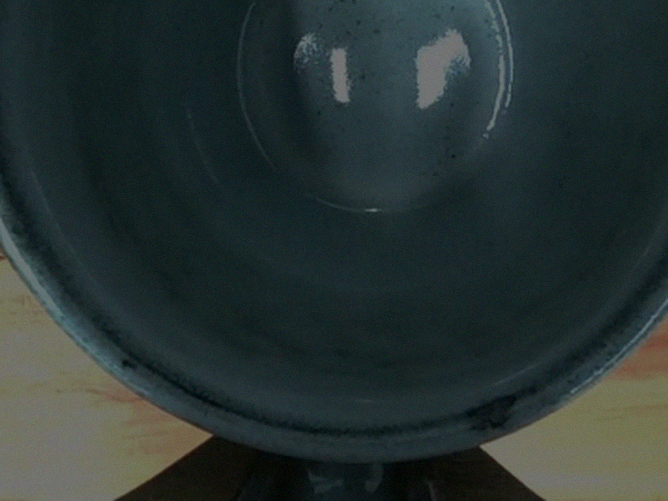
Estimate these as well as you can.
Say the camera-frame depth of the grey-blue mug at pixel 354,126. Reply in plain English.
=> Estimated at 120mm.
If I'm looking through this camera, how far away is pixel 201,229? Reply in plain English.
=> Depth: 106mm.
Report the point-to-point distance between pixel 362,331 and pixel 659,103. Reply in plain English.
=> ~48mm
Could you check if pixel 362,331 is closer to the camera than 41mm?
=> no
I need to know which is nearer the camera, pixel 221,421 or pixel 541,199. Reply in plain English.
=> Pixel 221,421 is closer.
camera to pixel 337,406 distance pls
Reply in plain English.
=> Close to 85mm.
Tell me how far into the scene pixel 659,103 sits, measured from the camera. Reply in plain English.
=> Roughly 87mm from the viewpoint.
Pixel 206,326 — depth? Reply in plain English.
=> 93mm, roughly.
